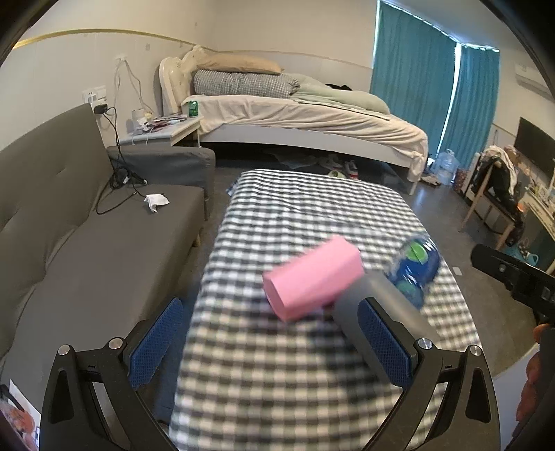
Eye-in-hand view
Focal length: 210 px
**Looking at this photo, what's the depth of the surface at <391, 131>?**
128.8 cm.

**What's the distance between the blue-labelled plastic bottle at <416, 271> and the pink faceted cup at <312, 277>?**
12.2 cm.

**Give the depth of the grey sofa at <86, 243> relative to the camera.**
53.7 cm.

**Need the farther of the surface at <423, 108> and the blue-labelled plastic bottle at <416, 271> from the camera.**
The surface at <423, 108>.

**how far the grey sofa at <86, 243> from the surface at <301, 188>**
71.6 cm.

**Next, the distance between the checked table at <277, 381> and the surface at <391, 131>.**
173.7 cm.

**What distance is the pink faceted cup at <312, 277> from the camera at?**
19.9 cm.

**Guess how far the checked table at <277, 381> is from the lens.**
16.5 cm.

